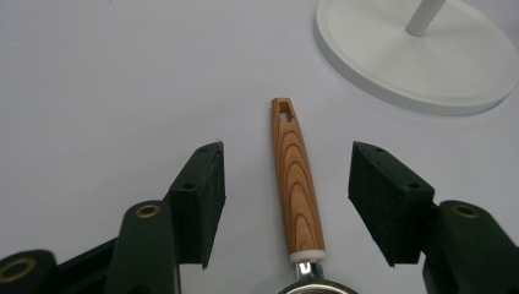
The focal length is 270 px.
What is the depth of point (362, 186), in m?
0.093
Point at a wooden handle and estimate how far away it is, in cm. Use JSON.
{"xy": [301, 221], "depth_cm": 14.8}
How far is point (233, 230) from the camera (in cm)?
16.3
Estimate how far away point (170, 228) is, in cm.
6.2
